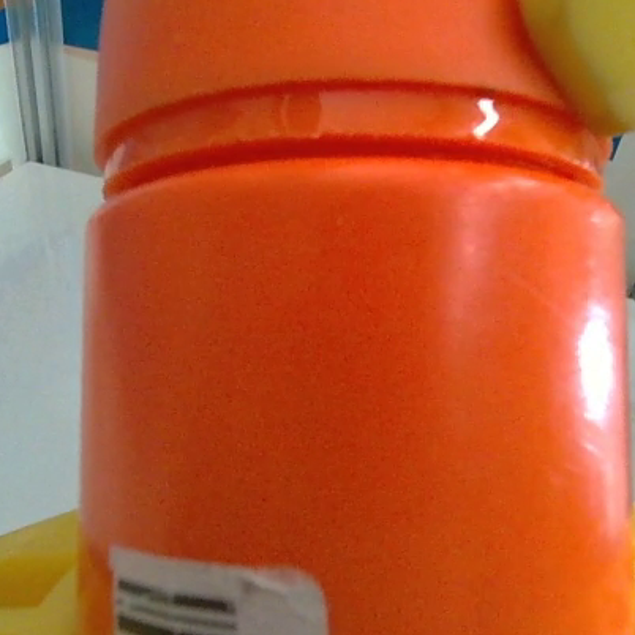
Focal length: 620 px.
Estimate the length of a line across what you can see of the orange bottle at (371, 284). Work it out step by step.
True span ≈ 4.9 cm
Edges: (87, 284), (623, 284)
Span in the image = 623 - 87 = 536 px
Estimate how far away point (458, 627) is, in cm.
4.7
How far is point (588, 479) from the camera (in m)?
0.051
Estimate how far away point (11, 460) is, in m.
0.375
